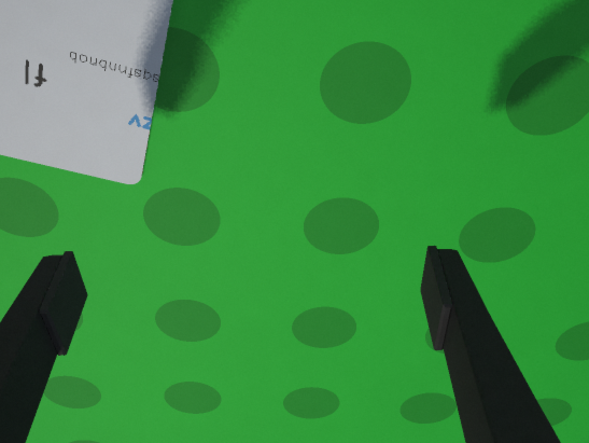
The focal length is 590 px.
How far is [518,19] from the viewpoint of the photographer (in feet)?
0.398

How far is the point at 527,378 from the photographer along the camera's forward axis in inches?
8.05

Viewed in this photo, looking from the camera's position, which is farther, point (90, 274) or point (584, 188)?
point (90, 274)

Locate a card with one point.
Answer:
[55,57]

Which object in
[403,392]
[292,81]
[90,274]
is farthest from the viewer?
[403,392]

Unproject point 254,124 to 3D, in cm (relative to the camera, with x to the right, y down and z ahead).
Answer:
(-0.9, -2.3, 13.8)

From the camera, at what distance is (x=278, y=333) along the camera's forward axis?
18.9 cm

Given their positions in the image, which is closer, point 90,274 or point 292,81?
point 292,81

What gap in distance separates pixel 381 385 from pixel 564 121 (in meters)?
0.111

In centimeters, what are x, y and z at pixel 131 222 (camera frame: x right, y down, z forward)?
(-4.3, 0.0, 15.8)

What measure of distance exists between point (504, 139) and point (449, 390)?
0.104 m

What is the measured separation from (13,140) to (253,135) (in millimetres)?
57

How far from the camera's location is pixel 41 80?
0.425 ft

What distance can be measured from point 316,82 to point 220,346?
0.324ft

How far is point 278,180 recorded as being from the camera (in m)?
0.149

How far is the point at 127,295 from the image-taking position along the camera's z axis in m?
0.177

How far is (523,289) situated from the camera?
175 millimetres

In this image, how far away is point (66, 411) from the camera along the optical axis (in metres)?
0.218
